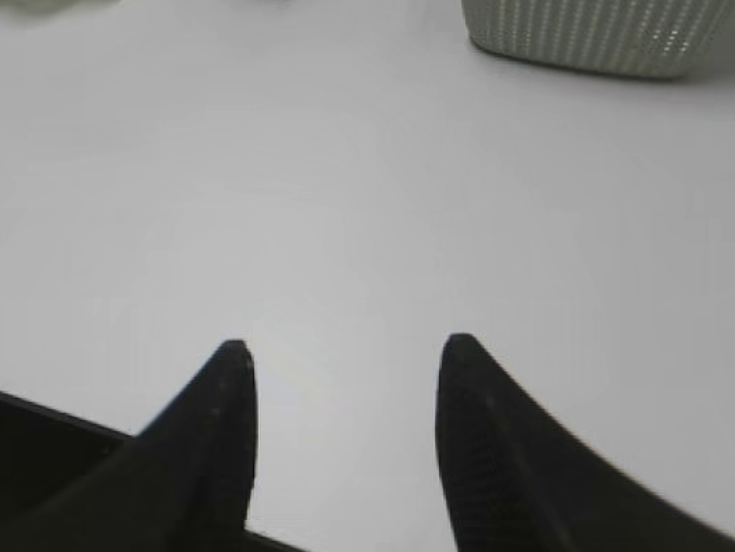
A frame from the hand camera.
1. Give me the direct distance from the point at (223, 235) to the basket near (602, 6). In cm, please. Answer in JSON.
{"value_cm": 29.0}
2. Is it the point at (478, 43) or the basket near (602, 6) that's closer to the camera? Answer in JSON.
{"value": "basket near (602, 6)"}
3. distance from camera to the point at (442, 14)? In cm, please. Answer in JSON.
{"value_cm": 55.4}
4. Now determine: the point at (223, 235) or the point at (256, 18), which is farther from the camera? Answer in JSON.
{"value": "point at (256, 18)"}
